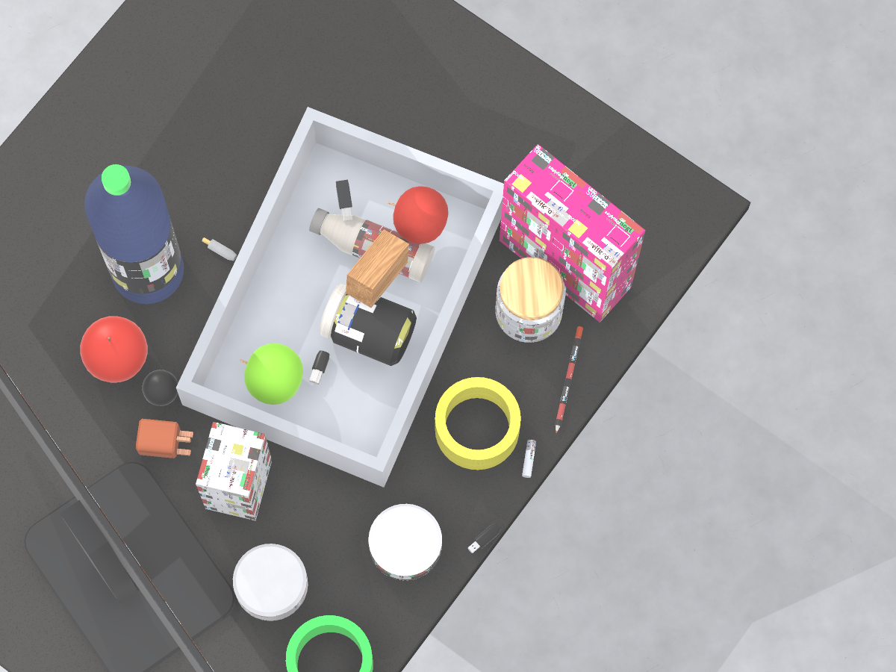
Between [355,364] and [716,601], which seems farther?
[716,601]

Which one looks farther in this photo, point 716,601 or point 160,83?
point 716,601

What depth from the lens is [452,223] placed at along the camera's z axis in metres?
2.93

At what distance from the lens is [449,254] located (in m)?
2.92

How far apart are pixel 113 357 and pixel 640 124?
1.12 m

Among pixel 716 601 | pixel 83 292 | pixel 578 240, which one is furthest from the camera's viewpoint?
pixel 716 601

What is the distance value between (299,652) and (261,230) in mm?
497

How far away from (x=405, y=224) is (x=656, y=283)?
318mm

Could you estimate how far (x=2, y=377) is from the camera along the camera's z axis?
242.2 cm

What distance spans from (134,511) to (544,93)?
0.72 meters

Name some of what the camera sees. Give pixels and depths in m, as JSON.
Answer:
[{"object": "plug", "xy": [484, 537], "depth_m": 2.806}, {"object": "battery", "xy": [529, 458], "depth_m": 2.836}]

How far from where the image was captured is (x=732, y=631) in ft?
11.18

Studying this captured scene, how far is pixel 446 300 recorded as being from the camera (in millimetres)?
2825

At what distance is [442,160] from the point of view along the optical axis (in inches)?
113.25

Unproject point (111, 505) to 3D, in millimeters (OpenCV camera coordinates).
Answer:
(-393, 197, 2817)

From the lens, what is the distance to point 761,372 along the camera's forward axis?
138.54 inches

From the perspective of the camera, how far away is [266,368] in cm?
280.0

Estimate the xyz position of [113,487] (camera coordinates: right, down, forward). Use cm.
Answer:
(-39.2, 17.7, 282.3)
